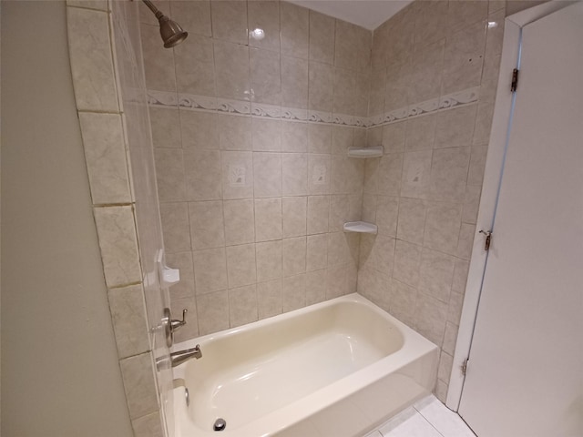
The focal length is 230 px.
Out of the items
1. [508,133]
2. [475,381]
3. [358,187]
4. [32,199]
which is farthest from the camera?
[358,187]

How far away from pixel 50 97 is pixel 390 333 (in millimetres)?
1897

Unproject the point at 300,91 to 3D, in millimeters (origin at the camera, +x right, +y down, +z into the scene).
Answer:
(54, -798, 1466)

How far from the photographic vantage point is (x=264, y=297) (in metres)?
1.60

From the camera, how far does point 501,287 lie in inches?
42.6

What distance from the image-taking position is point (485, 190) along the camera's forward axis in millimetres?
1097

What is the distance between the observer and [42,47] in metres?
0.35

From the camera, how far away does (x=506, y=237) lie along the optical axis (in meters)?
1.05

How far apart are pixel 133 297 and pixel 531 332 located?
1.47 meters

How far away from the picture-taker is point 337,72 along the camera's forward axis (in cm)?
156

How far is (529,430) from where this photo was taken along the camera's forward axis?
102cm

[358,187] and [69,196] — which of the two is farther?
[358,187]

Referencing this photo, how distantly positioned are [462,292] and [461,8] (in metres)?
1.41

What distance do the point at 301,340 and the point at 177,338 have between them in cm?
86

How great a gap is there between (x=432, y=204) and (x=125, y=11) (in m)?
1.50

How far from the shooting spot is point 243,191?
1405mm

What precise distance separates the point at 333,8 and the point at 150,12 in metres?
1.03

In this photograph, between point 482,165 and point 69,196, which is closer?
point 69,196

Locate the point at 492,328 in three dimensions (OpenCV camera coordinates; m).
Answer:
(0.97, 0.53, 1.13)

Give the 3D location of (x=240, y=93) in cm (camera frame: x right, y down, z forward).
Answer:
(-28, -70, 131)

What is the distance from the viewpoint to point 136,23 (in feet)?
2.86

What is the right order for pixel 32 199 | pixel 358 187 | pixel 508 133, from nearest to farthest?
pixel 32 199
pixel 508 133
pixel 358 187
